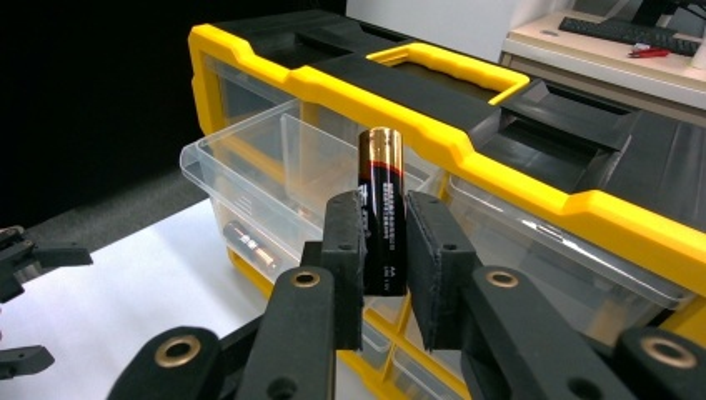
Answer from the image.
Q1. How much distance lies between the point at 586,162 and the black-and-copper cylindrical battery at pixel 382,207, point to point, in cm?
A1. Roughly 15.1 cm

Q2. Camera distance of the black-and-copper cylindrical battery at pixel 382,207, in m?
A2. Roughly 0.113 m

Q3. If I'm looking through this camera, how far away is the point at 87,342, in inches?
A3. Roughly 15.9 in

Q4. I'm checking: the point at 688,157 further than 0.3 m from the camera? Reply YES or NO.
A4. NO

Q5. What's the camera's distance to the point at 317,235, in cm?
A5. Roughly 15.6 cm

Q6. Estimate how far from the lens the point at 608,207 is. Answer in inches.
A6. Roughly 6.1 in

